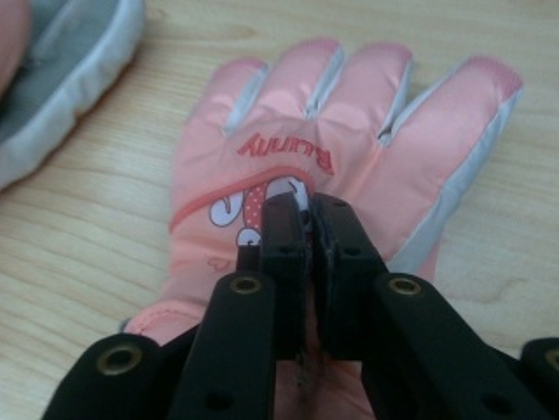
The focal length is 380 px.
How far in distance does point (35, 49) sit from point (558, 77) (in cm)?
24.0

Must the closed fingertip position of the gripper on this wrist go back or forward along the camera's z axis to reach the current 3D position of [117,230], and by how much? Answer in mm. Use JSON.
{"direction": "forward", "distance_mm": 38}

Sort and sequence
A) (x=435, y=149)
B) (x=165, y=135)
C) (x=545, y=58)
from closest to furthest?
(x=435, y=149), (x=165, y=135), (x=545, y=58)

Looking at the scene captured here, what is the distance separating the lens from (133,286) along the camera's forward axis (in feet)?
0.46

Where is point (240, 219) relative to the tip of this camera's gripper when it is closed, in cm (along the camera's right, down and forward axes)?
(-1.6, -0.4, 0.0)

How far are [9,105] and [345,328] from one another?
152 millimetres

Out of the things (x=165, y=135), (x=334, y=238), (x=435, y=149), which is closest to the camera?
(x=334, y=238)

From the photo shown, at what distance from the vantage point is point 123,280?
0.14 m

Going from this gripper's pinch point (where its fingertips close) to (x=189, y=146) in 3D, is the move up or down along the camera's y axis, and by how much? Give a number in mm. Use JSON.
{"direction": "up", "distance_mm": 30}

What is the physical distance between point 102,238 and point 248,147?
0.241 ft

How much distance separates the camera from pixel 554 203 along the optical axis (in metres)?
0.16

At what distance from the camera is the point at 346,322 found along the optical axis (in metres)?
0.08

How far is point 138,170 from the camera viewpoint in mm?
162

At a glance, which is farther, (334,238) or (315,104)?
(315,104)

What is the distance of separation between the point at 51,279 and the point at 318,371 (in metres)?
0.11

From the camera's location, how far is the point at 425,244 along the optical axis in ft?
0.40

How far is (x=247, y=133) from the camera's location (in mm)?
129

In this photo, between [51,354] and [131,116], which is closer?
[51,354]

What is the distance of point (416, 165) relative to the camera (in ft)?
0.40

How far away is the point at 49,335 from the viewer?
0.13 m

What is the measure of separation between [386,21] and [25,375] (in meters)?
0.23

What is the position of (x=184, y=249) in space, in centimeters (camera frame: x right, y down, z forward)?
(-3.0, 1.3, 12.0)

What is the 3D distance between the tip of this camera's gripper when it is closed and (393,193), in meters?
0.04

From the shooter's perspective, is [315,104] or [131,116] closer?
[315,104]

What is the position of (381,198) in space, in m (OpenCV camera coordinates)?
(0.032, -0.004, 0.123)

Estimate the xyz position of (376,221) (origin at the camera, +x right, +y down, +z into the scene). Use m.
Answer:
(0.030, 0.004, 0.121)
